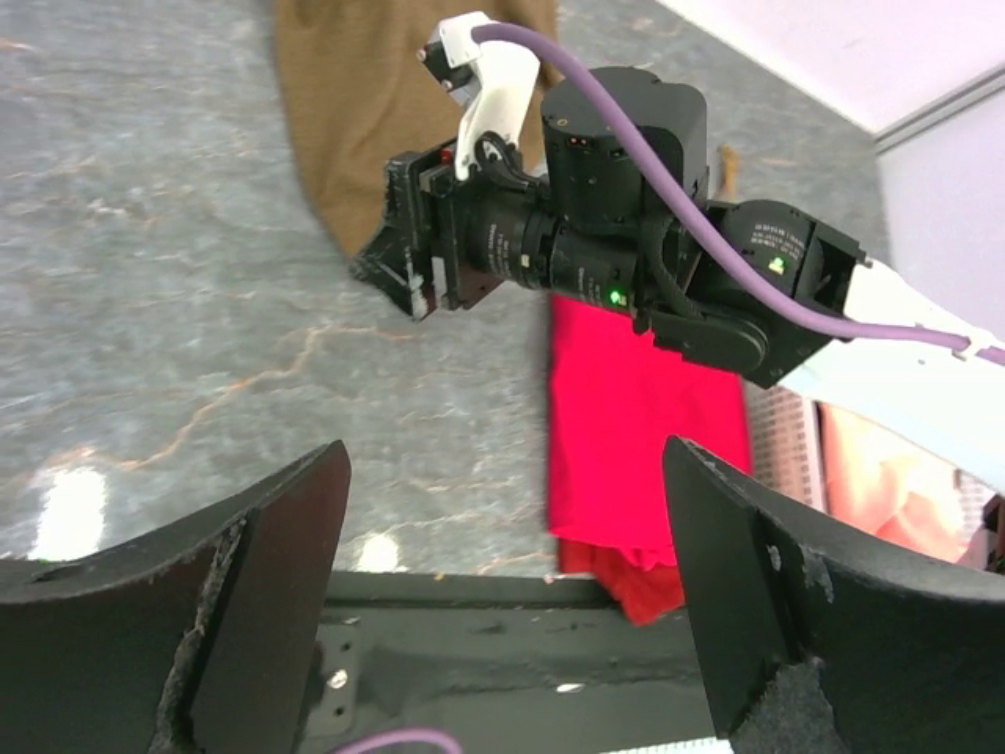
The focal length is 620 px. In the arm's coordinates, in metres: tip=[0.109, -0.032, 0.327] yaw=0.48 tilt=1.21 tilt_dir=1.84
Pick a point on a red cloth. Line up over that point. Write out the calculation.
Red cloth: at (625, 393)
Where the gripper would land: (277, 520)
Error right in the image ≈ 0.286 m
Error up in the image ≈ 0.118 m
Image right, in the arm's axes = (cos(yaw), sin(yaw)) = (cos(0.48), sin(0.48)) = (0.887, 0.462)
Image up, in the arm's axes = (-sin(yaw), cos(yaw)) = (-0.462, 0.887)
Move = error right × image right + error up × image up = 0.286 × (0.887, 0.462) + 0.118 × (-0.462, 0.887) = (0.199, 0.237) m
New position = tip + move = (0.109, -0.032) + (0.199, 0.237) = (0.308, 0.205) m
Distance to move = √(0.199² + 0.237²) = 0.309 m
Lined up already (within 0.02 m)? 0.309 ≥ 0.02, so no
